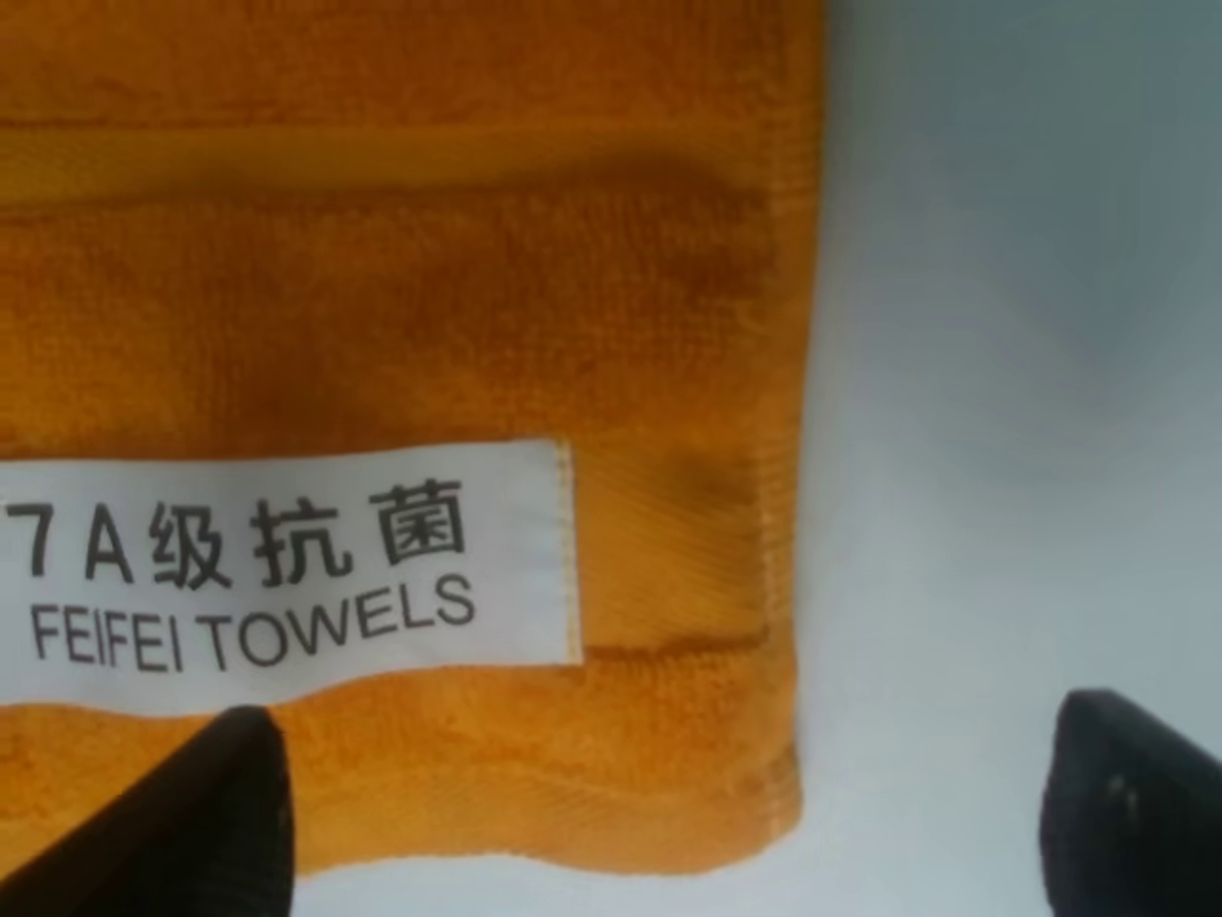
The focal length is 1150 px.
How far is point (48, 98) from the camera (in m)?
0.133
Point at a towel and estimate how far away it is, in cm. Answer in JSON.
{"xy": [319, 228], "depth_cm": 13.3}
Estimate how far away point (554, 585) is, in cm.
13.7
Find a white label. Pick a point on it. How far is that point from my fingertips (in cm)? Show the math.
Where the fingertips would meet: pixel (653, 747), depth: about 12.4 cm
White label: pixel (172, 587), depth: about 13.6 cm
Ahead = object depth - fingertip depth = 13.6 - 12.4 = 1.2 cm
Right of the fingertips: about -5.6 cm
Down from the fingertips: about -1.6 cm
Straight-line distance = sqrt(ahead^2 + right^2 + down^2) = sqrt(1.2^2 + (-5.6)^2 + (-1.6)^2) = 5.9 cm
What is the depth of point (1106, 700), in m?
0.117
